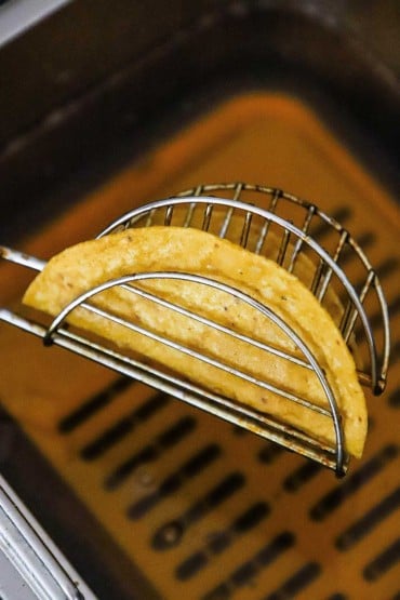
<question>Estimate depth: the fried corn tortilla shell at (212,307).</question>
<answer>~47.4 cm</answer>
